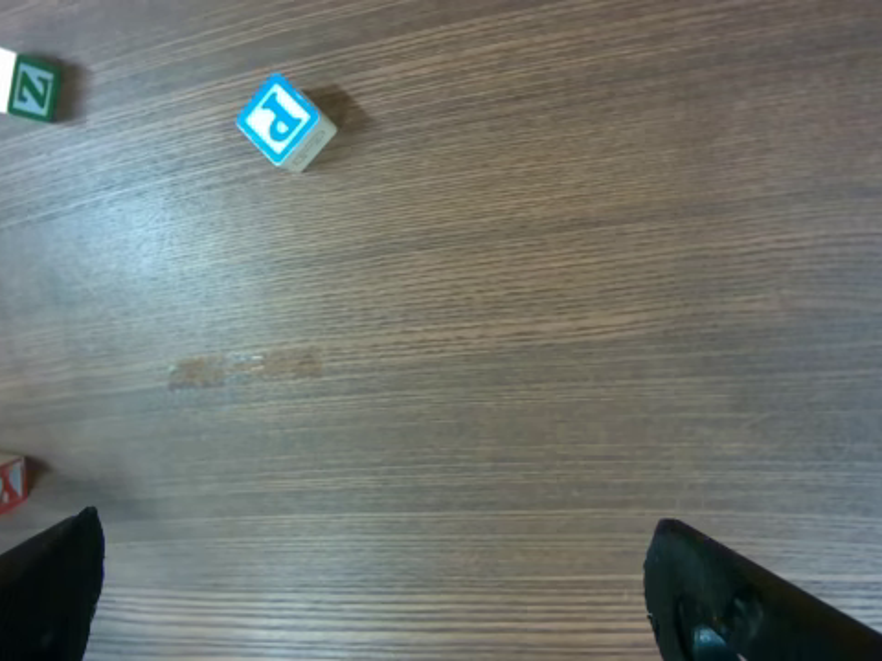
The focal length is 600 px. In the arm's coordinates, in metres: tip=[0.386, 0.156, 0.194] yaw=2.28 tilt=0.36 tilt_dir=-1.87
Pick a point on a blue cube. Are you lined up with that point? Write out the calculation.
Blue cube: pixel (282, 122)
Where the gripper would land: (459, 351)
Gap right in the picture ≈ -0.078 m
Gap up in the picture ≈ 0.105 m
Picture right, in the arm's axes = (cos(yaw), sin(yaw)) = (cos(2.28), sin(2.28)) = (-0.651, 0.759)
Picture up, in the arm's axes = (-sin(yaw), cos(yaw)) = (-0.759, -0.651)
Move = gap right · picture right + gap up · picture up = -0.078 · (-0.651, 0.759) + 0.105 · (-0.759, -0.651) = (-0.029, -0.128) m
Goal = tip + move = (0.386, 0.156) + (-0.029, -0.128) = (0.357, 0.028) m
Distance to move = √((-0.029)² + (-0.128)²) = 0.131 m
Lined up (within 0.02 m)? 0.131 ≥ 0.02, so no
